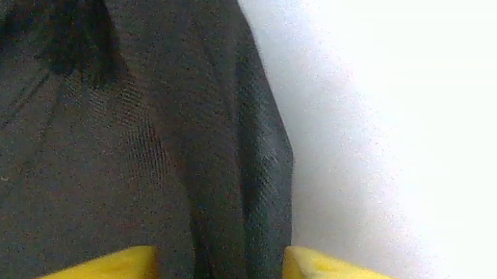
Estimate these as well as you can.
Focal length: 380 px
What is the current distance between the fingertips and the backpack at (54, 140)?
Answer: ~114 millimeters
